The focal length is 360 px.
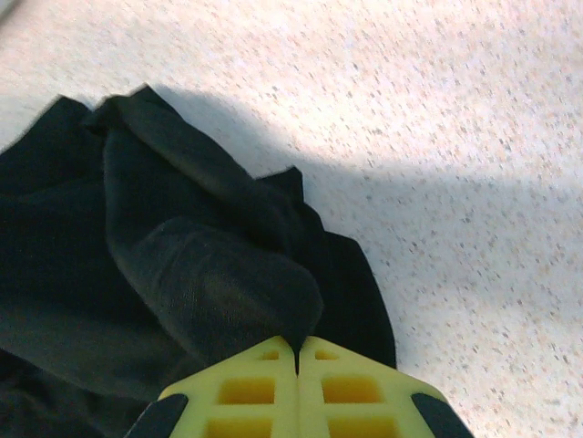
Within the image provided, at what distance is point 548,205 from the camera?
255mm

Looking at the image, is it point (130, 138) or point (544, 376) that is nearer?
point (544, 376)

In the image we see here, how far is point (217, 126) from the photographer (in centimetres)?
33.7

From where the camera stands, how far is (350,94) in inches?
12.62

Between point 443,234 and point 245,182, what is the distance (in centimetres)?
15.0

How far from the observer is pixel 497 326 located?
0.24 m

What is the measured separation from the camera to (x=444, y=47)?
318 millimetres

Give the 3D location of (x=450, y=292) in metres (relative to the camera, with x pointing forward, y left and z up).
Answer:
(0.248, -0.110, -0.049)

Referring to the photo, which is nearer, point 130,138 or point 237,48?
point 130,138

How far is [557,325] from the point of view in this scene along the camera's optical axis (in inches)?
9.02

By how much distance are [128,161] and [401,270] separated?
21.0 cm

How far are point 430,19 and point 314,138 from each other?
162 mm

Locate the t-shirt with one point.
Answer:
(229,284)

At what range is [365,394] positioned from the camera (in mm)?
72

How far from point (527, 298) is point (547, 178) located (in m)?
0.09

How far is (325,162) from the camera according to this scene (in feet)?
0.99

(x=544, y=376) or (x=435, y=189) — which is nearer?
(x=544, y=376)

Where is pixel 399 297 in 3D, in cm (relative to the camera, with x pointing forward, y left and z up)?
(25.4, -7.6, -5.4)
